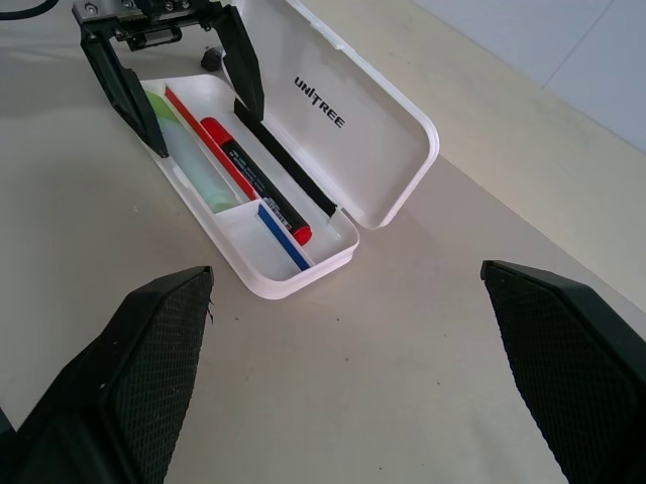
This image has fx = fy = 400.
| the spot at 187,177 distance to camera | 26 cm |
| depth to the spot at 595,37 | 55 cm |
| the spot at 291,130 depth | 31 cm |
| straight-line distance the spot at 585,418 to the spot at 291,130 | 28 cm |
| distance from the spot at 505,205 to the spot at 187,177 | 30 cm |
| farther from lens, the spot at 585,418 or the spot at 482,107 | the spot at 482,107 |
